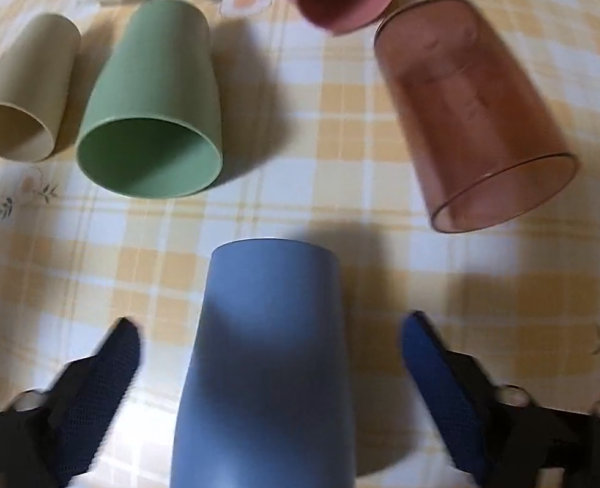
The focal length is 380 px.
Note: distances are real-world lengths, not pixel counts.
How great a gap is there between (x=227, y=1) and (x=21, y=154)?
7.66 inches

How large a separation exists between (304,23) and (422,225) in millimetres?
150

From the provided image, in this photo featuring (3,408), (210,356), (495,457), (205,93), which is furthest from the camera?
(3,408)

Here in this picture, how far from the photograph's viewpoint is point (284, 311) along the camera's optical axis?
0.12 metres

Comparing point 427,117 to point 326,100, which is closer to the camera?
point 427,117

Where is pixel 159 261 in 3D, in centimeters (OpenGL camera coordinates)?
(-7.4, -1.0, -19.2)

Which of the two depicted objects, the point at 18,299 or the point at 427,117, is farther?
the point at 18,299

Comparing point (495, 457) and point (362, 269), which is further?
point (362, 269)

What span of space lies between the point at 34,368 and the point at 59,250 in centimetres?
8.0

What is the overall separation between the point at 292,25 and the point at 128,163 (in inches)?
5.40

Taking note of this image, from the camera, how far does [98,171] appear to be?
17.1 centimetres

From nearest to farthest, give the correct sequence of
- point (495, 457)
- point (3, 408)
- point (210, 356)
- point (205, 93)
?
point (495, 457) → point (210, 356) → point (205, 93) → point (3, 408)

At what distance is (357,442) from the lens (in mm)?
157

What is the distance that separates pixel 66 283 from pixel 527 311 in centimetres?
25.5

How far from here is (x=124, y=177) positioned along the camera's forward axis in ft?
0.61

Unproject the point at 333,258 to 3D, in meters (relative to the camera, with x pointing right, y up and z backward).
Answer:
(0.013, -0.006, -0.146)

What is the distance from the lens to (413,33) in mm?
139

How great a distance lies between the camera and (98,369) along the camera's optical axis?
0.264 ft

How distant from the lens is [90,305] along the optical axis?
19.3 cm

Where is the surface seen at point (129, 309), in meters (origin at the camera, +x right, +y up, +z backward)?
(-0.091, -0.036, -0.189)

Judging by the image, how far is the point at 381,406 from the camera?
0.16 metres

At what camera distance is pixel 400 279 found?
0.566 ft

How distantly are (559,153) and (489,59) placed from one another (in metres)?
0.05
